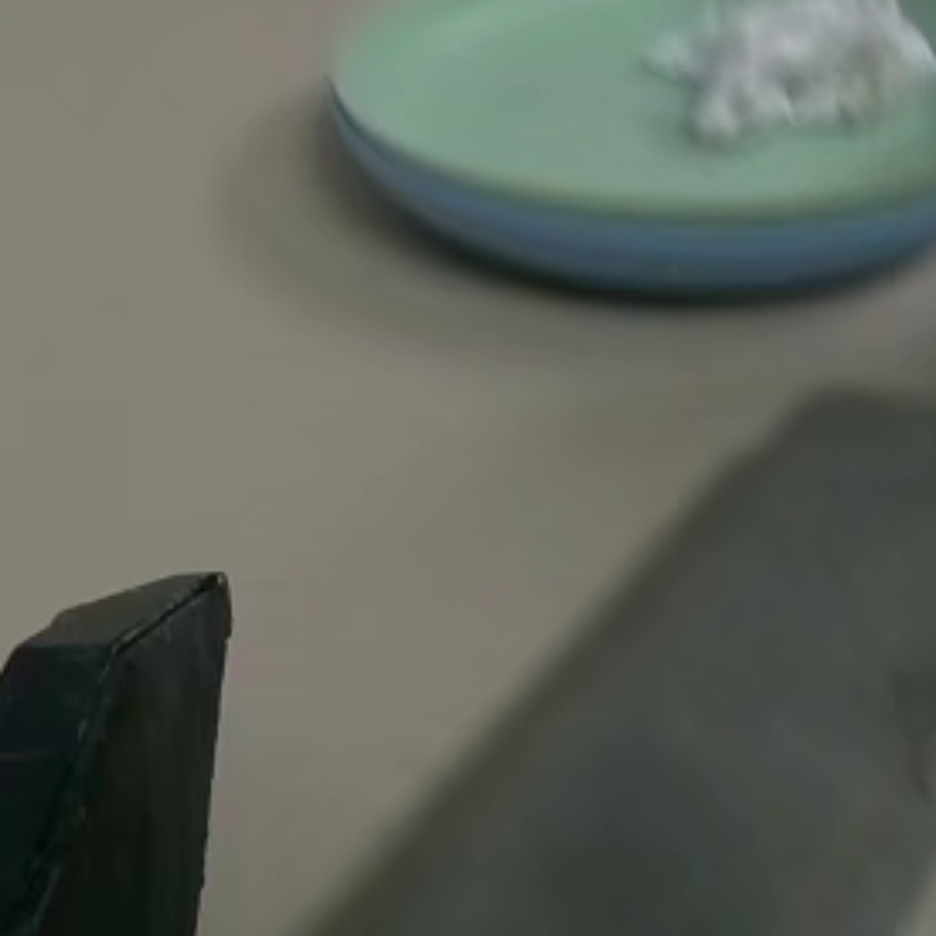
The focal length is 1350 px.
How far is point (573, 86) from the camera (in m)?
0.381
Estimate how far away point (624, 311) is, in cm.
30.3
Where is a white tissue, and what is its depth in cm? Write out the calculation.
Location: (811, 52)
Opposite edges: (667, 78), (927, 41)
Apparent size = sqrt((927 - 667)^2 + (78 - 41)^2) = 263 px
Real size ≈ 7.2 cm
Distance = focal length * real size / apparent size = 1350 * 7.2 / 263 = 37.0 cm
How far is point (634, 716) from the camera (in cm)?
20.1
